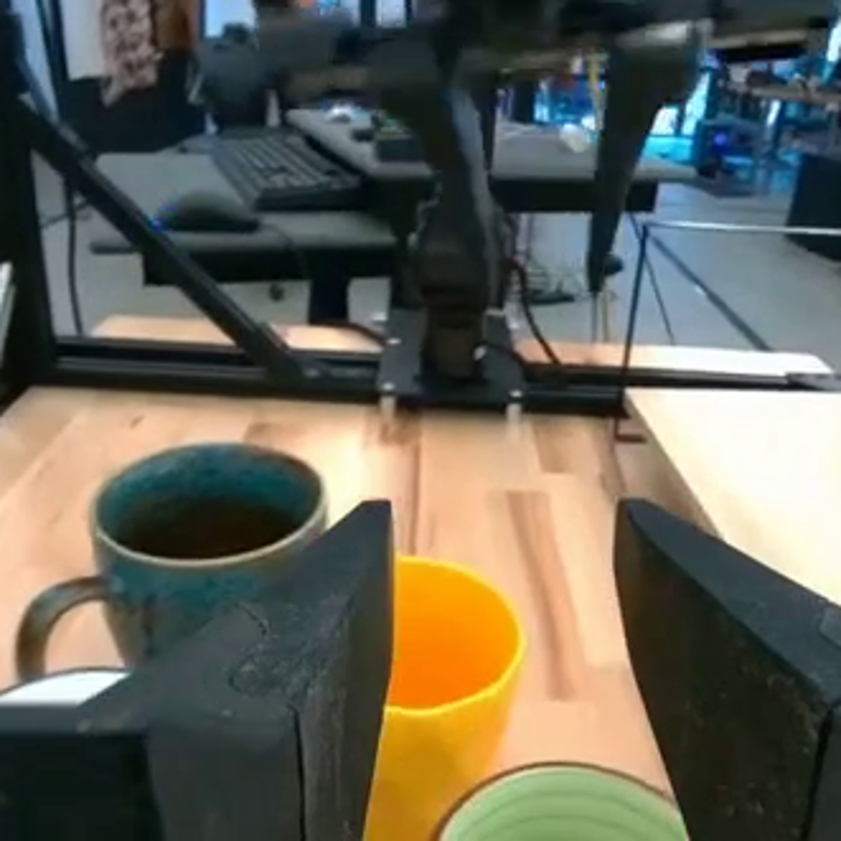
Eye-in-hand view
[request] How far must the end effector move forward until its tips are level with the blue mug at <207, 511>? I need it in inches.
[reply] Roughly 10.2 inches ahead of the tips.
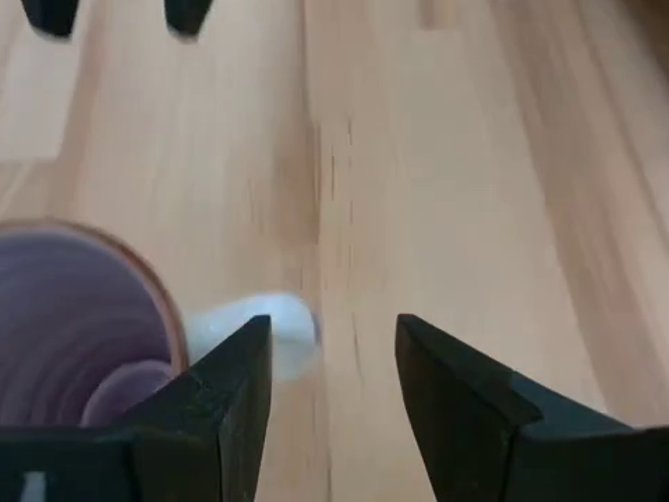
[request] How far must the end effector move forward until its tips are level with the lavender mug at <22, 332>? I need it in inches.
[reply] Roughly 0.8 inches ahead of the tips.
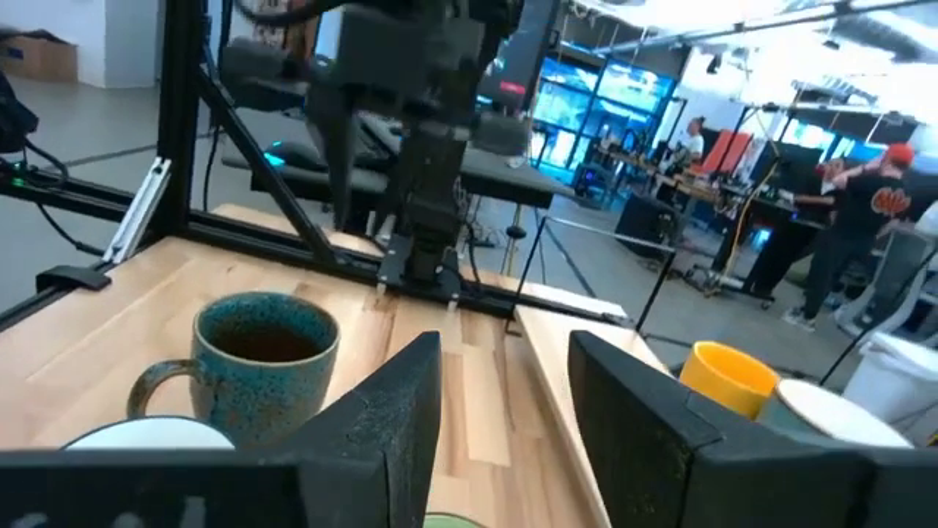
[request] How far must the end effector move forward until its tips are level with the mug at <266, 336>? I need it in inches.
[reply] Roughly 9.8 inches ahead of the tips.
